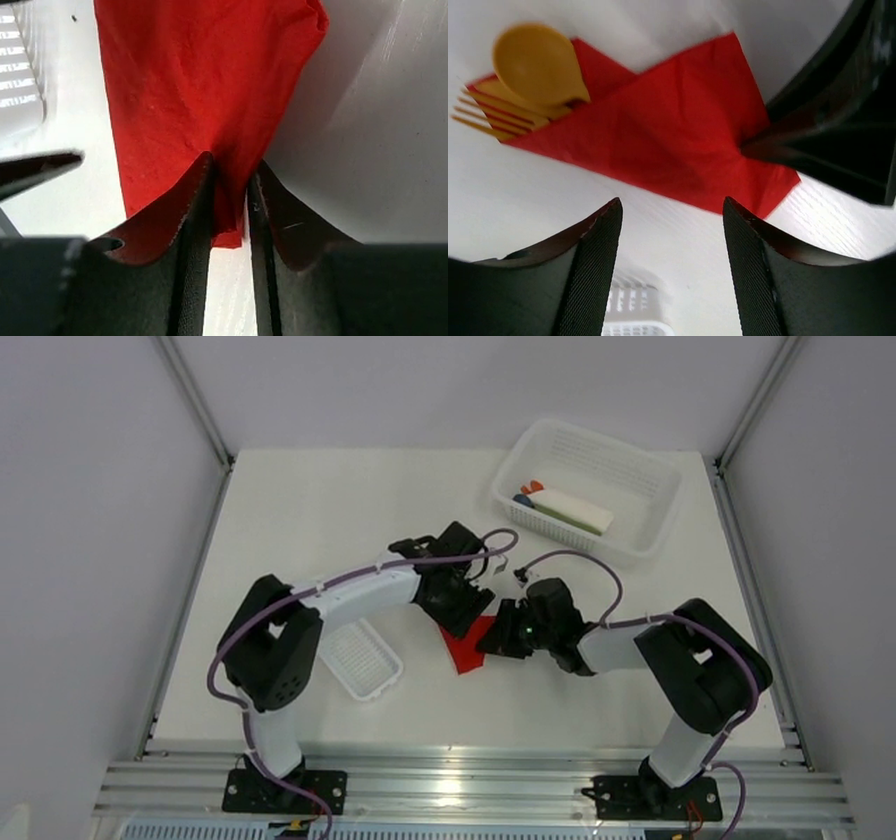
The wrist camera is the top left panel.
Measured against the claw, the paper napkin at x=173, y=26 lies left.
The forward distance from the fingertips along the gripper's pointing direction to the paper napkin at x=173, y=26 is 40 millimetres.
